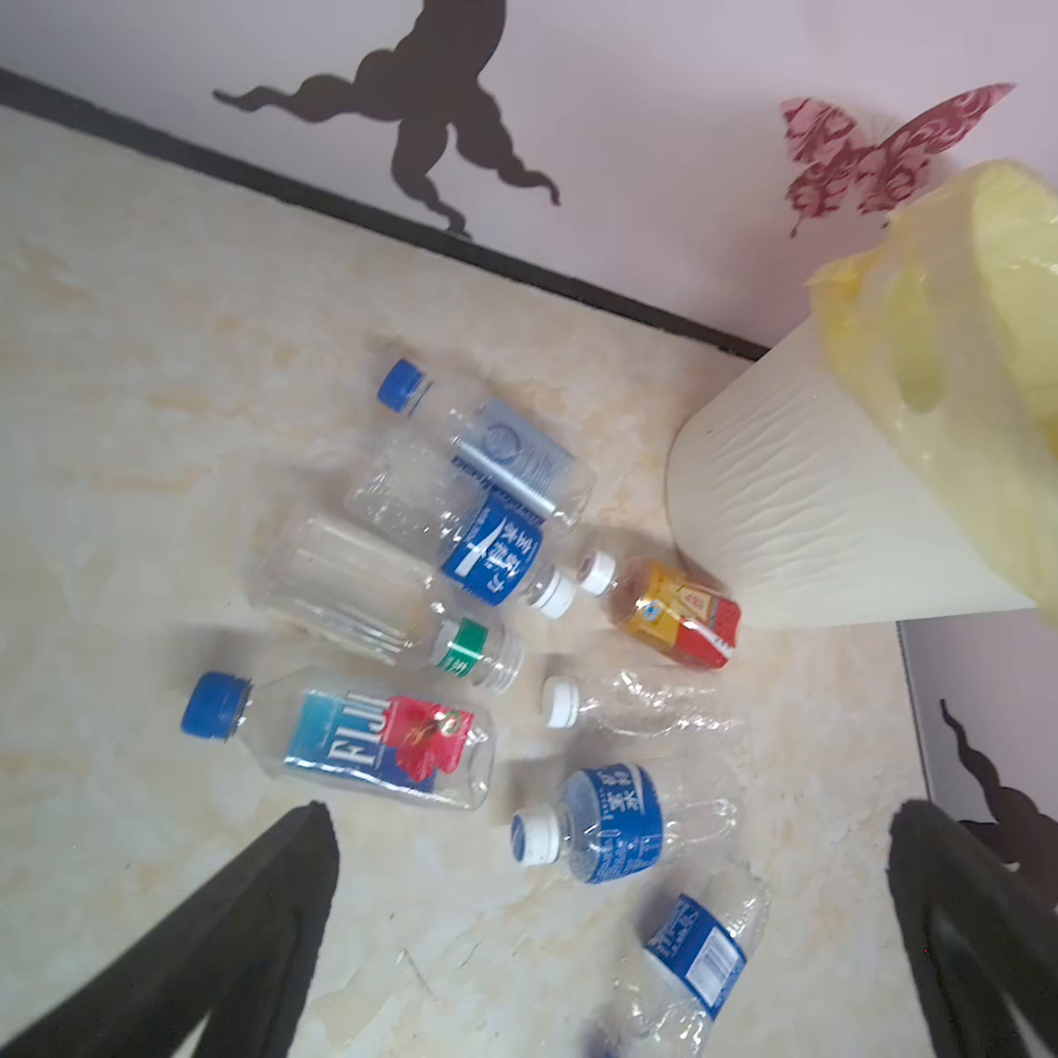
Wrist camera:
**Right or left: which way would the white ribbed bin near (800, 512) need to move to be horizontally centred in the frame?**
Left.

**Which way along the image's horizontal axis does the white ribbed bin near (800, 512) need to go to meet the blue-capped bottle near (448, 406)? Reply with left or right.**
Left.

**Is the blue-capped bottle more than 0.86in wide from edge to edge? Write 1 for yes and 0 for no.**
1

